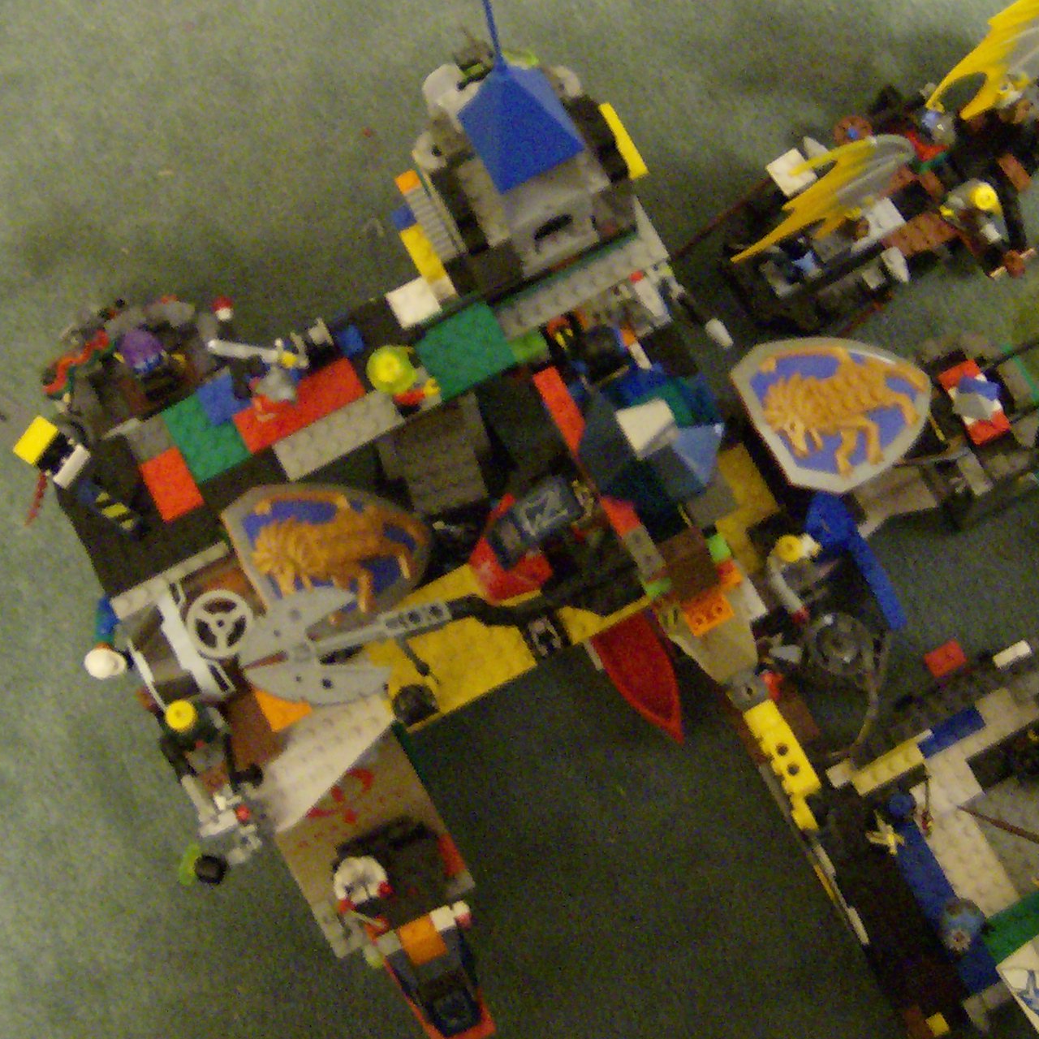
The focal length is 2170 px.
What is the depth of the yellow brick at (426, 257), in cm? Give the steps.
Opposite edges: (408, 225), (440, 284)
Real size ≈ 2.6 cm
Size in pixels = √((440 - 408)² + (284 - 225)²) = 67 px
Depth = focal length × real size / size in pixels = 2170 × 2.6 / 67 = 84.2 cm
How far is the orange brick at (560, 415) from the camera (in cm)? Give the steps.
Opposite edges: (533, 375), (578, 456)
Real size ≈ 3.4 cm
Size in pixels = √((578 - 533)² + (456 - 375)²) = 93 px
Depth = focal length × real size / size in pixels = 2170 × 3.4 / 93 = 79.3 cm
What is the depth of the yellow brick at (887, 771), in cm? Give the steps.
Opposite edges: (853, 786), (920, 749)
Real size ≈ 3.4 cm
Size in pixels = √((920 - 853)² + (786 - 749)²) = 77 px
Depth = focal length × real size / size in pixels = 2170 × 3.4 / 77 = 95.8 cm
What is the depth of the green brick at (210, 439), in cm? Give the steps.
Opposite edges: (185, 398), (225, 471)
Real size ≈ 3.3 cm
Size in pixels = √((225 - 185)² + (471 - 398)²) = 83 px
Depth = focal length × real size / size in pixels = 2170 × 3.3 / 83 = 86.3 cm
